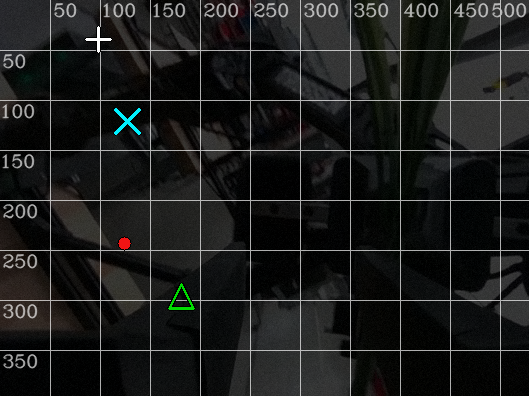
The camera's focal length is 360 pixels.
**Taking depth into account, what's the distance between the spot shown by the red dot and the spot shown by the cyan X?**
~6.3 ft

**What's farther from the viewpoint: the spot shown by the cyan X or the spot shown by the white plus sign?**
the spot shown by the white plus sign

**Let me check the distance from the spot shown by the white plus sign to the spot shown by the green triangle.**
~5.7 ft

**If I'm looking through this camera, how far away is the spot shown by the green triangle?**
~0.2 ft

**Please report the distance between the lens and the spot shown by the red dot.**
~7.3 ft

